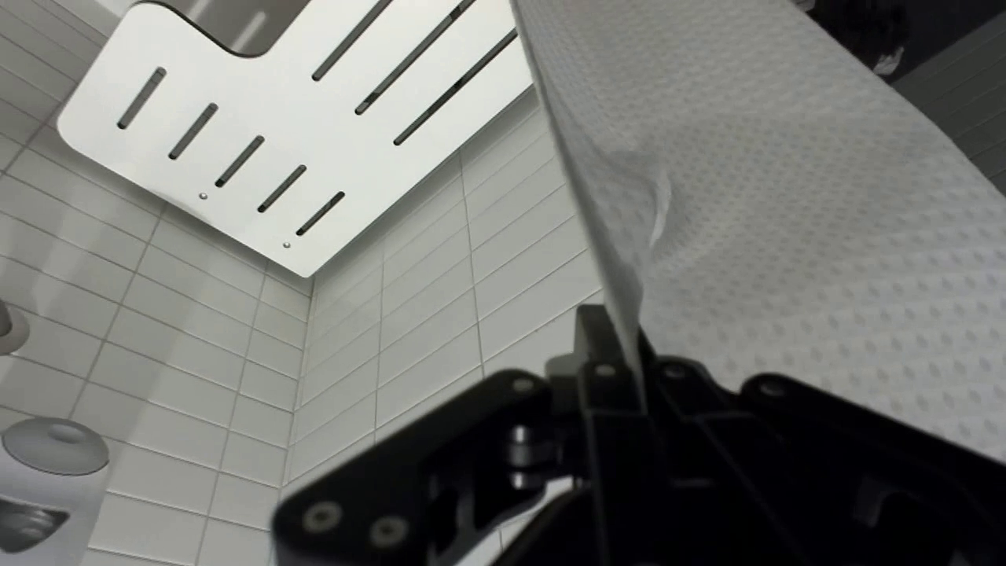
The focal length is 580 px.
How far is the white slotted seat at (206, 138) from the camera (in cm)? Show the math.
True size ≈ 72.7 cm
Edges: (62, 138), (469, 138)
Size in pixels = 469 - 62 = 407 px
Distance from the camera = focal length * true size / size in pixels = 580 * 72.7 / 407 = 103.6 cm
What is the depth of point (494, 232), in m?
0.947
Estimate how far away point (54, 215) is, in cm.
99.0
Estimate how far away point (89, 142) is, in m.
1.042
